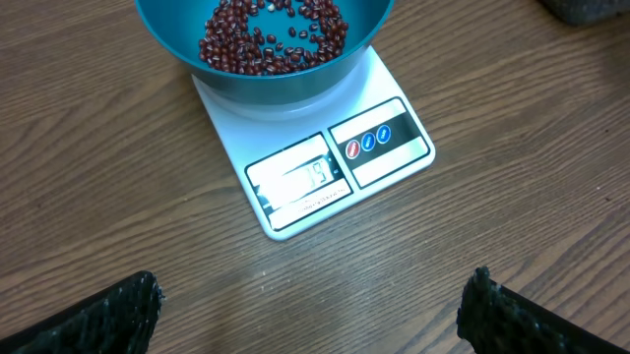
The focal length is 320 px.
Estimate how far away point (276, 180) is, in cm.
24.4
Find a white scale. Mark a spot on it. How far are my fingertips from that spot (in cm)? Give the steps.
Where the fingertips would meet: pixel (313, 291), depth ~ 9.5 cm
White scale: pixel (320, 150), depth ~ 25.1 cm
Ahead = object depth - fingertip depth = 25.1 - 9.5 = 15.6 cm
Right of the fingertips ~ 0.4 cm
Down from the fingertips ~ -5.5 cm
Straight-line distance = sqrt(ahead**2 + right**2 + down**2) = sqrt(15.6**2 + 0.4**2 + (-5.5)**2) = 16.5 cm
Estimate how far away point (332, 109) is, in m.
0.259
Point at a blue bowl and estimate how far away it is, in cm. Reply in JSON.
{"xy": [173, 18], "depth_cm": 22.2}
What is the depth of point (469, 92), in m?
0.294
